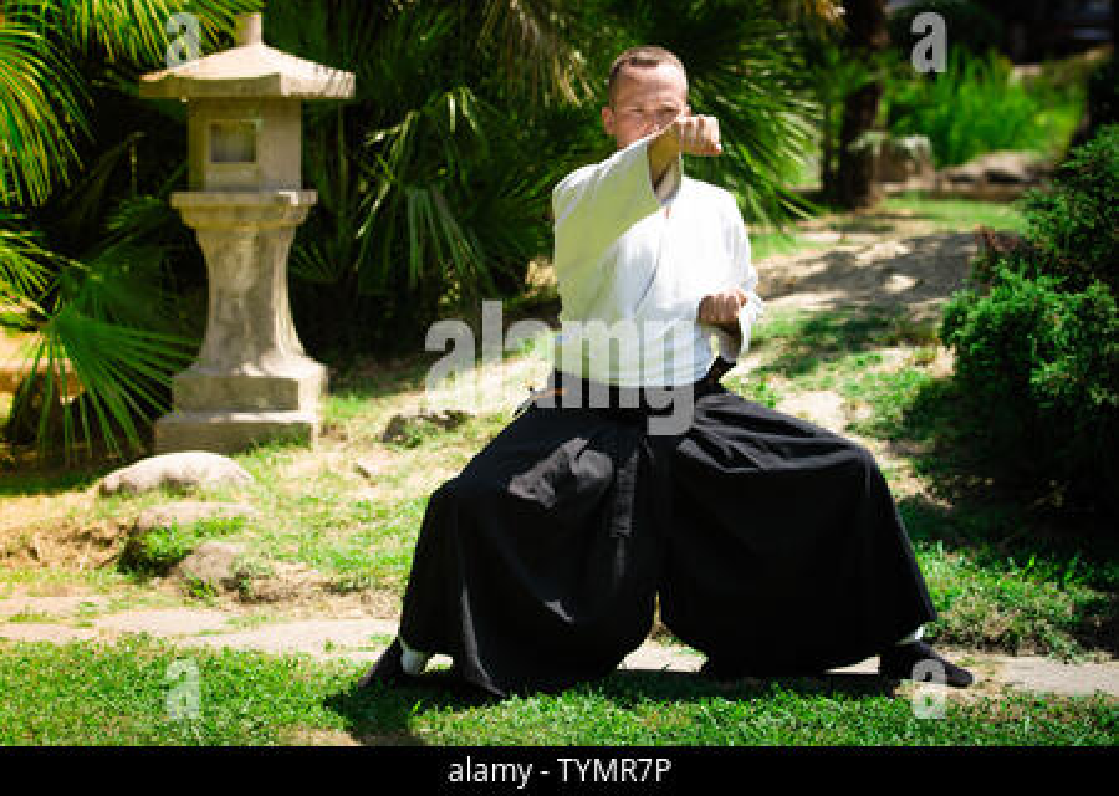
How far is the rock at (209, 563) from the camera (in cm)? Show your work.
Edge pixels: (175, 567), (240, 566)
True span ≈ 25.4 cm
Apparent span = √((240 − 175)² + (567 − 566)²) = 65 px
Focal length ≈ 2800 px
Depth = focal length × true span / apparent span = 2800 × 25.4 / 65 = 1094.2 cm
